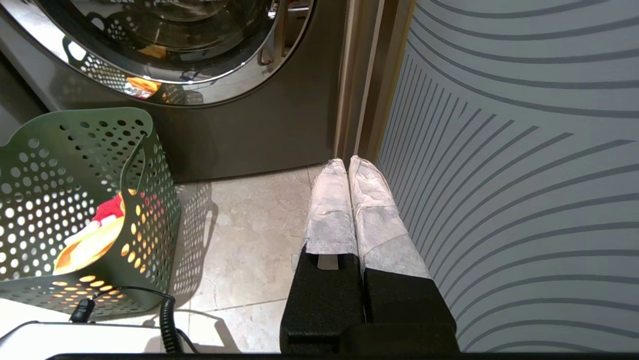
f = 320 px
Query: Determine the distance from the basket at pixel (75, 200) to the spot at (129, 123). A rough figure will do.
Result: about 252 millimetres
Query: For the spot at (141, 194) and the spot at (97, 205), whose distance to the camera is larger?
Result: the spot at (97, 205)
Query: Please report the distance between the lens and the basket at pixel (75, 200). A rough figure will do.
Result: about 796 millimetres
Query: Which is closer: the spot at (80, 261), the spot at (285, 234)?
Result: the spot at (80, 261)
